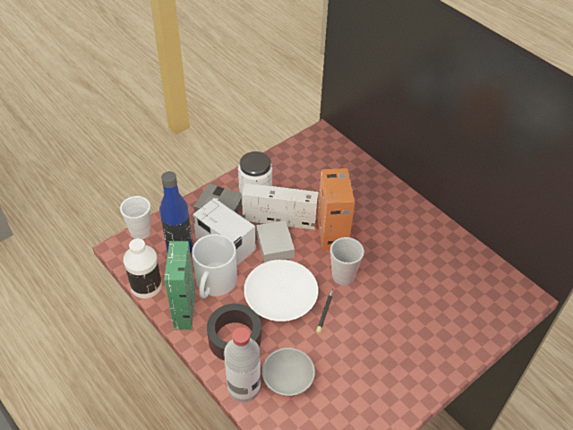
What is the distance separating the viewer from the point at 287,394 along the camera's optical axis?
128.5 centimetres

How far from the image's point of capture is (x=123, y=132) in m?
2.891

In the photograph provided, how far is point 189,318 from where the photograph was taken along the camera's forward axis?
1.373m

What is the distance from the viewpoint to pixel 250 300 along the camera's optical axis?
1.427 metres

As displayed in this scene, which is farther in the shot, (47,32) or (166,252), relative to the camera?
(47,32)

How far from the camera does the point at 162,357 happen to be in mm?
2195

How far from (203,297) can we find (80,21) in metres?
2.461

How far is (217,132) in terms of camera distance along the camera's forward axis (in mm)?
2902

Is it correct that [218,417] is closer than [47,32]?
Yes

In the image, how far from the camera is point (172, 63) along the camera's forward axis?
262.5cm

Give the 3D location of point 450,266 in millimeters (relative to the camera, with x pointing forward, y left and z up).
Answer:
(1528, -366, -115)

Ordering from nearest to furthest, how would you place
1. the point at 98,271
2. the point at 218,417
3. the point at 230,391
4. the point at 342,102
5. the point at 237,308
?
the point at 230,391 → the point at 237,308 → the point at 342,102 → the point at 218,417 → the point at 98,271

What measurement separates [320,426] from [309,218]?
48.1 cm

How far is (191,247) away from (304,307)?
295 mm

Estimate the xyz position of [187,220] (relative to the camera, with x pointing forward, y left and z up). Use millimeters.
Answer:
(1458, 210, -12)

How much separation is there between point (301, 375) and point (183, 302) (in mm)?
270

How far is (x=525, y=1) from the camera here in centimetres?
362.3
